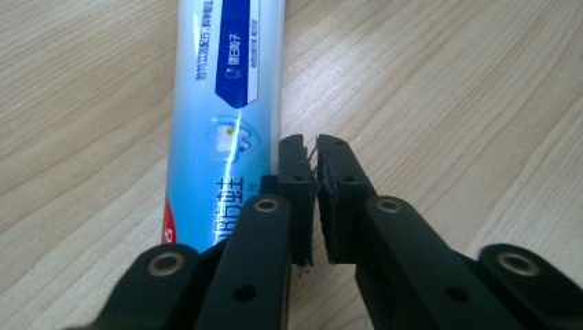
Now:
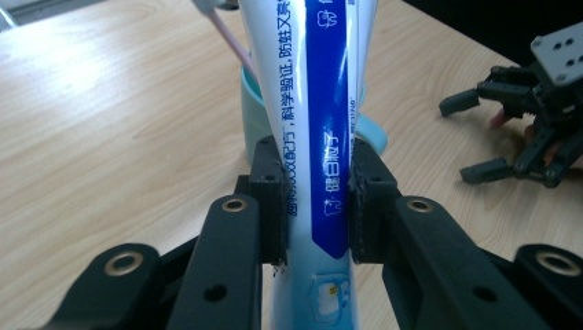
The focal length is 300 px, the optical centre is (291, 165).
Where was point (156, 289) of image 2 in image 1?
on the gripper
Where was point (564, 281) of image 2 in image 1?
on the gripper
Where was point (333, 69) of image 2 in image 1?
moved
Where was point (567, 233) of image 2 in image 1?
out of view
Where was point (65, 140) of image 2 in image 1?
out of view
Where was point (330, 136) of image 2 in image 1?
moved
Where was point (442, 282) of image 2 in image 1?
on the gripper
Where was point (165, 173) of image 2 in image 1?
out of view
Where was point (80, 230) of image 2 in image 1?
out of view
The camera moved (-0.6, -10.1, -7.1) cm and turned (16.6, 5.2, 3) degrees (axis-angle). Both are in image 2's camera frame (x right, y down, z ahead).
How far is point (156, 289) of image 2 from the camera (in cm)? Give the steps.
In image 1: it moves with the camera, so can't triangulate
Estimated depth ≈ 5.9 cm
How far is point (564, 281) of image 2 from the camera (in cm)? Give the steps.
In image 1: it moves with the camera, so can't triangulate
Estimated depth ≈ 5.6 cm
